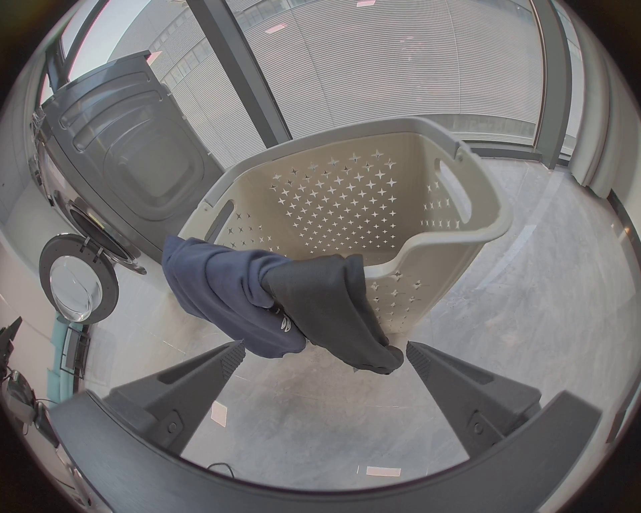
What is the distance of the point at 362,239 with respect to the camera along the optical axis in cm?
47.0

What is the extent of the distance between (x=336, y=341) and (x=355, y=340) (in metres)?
0.021

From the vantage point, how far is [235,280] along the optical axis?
0.498ft

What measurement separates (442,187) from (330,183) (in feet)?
0.681

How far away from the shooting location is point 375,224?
0.407 m

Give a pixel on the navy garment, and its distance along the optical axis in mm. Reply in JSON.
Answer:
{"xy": [221, 288], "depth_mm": 155}

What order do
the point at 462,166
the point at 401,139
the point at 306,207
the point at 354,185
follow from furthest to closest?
1. the point at 306,207
2. the point at 354,185
3. the point at 401,139
4. the point at 462,166

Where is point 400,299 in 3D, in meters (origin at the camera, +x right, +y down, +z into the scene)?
(0.085, 0.047, 0.173)

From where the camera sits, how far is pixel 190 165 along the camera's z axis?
1.374 ft

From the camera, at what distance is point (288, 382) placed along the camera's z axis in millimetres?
372

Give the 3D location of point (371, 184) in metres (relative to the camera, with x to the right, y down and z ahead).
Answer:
(0.099, -0.141, 0.318)

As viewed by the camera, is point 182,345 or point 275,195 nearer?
point 275,195

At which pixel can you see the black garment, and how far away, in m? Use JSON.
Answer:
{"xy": [334, 308], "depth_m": 0.137}

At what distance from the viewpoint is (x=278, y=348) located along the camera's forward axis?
0.319 m

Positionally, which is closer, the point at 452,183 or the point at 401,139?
the point at 452,183

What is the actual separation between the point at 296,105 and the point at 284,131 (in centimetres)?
13.9

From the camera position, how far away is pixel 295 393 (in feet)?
1.156

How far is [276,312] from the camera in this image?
19.7 centimetres

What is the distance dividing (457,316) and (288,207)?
482 millimetres
